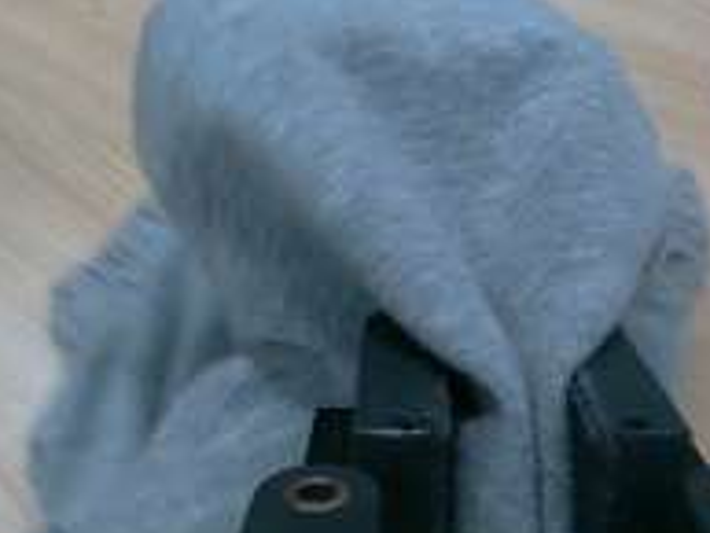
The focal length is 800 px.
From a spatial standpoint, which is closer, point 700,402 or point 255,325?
point 255,325

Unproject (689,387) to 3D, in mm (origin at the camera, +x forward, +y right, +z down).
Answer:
(212, 92, 33)

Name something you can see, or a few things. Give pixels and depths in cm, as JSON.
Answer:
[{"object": "grey cloth", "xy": [428, 134], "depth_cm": 11.8}]

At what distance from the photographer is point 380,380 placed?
0.292 feet

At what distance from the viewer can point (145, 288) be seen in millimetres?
225

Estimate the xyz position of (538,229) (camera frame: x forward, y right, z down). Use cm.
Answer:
(11.1, 2.6, -0.5)

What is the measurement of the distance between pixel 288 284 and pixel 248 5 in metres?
0.046

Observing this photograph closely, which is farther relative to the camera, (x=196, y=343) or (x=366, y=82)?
(x=196, y=343)

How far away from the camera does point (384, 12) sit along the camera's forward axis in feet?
0.424

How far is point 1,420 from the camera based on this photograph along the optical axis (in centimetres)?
21.0

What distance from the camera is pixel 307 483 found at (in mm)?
73

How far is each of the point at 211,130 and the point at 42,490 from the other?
117mm

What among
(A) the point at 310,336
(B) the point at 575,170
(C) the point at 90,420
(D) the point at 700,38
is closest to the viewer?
(B) the point at 575,170

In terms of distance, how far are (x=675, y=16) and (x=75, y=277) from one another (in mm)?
242

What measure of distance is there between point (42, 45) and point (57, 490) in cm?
17.4

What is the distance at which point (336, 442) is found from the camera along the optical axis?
0.091 metres

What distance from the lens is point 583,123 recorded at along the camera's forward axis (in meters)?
0.121

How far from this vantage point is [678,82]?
28.8cm
